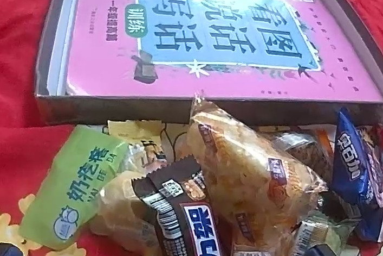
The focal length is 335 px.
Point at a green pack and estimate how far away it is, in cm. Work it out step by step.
Pixel: (71, 192)
Edges: (36, 244), (108, 134)
Size in pixels = sqrt((108 - 36)^2 + (244 - 134)^2) = 131 px
Real size ≈ 8.0 cm
Distance from the camera = focal length * real size / size in pixels = 335 * 8.0 / 131 = 20.5 cm
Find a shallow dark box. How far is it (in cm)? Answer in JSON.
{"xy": [146, 111], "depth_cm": 21.6}
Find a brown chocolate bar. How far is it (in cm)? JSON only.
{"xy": [188, 246], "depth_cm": 15.6}
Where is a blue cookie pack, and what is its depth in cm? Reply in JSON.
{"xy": [355, 180], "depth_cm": 18.0}
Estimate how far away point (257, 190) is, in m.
0.17
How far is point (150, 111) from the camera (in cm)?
21.7
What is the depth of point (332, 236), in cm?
17.8
